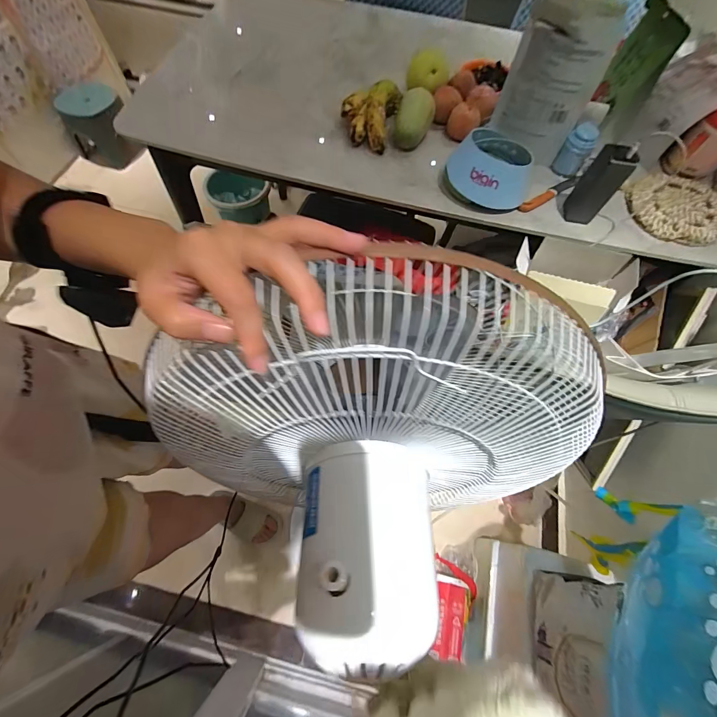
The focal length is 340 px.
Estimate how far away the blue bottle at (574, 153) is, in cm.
71.1
